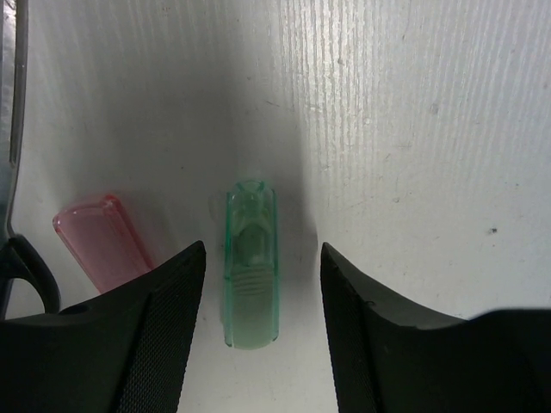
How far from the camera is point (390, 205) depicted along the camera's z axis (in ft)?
0.500

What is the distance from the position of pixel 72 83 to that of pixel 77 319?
3.81 inches

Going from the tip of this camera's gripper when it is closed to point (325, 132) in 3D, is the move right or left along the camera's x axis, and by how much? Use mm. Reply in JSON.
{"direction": "right", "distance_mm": 26}

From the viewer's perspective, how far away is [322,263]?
0.459 feet

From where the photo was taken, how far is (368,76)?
5.08 inches

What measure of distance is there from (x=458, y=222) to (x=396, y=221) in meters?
0.031

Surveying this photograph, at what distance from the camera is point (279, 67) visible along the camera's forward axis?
0.412 ft

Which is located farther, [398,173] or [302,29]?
[398,173]

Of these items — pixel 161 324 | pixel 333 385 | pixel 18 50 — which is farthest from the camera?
pixel 333 385

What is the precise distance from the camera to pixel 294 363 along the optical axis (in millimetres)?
189

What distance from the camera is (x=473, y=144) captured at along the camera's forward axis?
143 mm

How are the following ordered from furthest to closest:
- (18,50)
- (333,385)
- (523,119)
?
(333,385) > (523,119) > (18,50)

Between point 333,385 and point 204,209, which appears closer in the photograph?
point 204,209

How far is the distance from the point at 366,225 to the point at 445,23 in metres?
0.085

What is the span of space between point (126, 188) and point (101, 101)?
0.035m

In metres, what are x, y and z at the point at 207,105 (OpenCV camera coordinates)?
(-0.026, -0.041, 0.129)

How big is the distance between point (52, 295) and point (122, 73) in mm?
107

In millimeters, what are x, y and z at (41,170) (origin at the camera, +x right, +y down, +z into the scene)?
(-95, -17, 136)

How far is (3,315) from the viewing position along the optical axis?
16.0cm

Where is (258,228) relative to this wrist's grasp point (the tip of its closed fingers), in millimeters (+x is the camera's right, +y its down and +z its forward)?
(-1, -9, -5)

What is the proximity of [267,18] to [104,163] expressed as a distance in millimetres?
85

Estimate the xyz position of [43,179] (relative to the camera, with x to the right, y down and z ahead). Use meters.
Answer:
(-0.095, -0.013, 0.137)

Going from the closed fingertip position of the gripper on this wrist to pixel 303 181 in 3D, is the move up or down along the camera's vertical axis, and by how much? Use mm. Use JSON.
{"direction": "up", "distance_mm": 30}

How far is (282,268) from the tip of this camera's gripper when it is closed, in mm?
20

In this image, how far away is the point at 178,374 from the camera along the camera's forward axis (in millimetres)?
111

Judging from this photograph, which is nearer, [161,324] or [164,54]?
[161,324]

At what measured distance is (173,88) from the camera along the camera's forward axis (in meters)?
0.126
